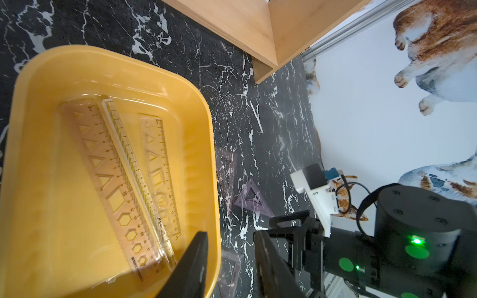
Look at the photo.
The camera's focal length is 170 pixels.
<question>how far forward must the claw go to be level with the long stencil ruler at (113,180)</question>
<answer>3.5 inches</answer>
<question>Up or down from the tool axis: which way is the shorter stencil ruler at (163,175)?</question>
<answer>down</answer>
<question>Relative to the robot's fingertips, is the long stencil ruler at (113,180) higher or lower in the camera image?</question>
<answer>higher</answer>
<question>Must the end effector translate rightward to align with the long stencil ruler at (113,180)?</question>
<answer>no</answer>
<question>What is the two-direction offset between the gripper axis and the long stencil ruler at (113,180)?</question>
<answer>left: 5.3 inches, down: 1.2 inches</answer>
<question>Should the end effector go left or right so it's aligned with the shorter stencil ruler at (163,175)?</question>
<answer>left</answer>
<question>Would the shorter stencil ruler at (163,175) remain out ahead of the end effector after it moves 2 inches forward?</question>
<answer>yes</answer>
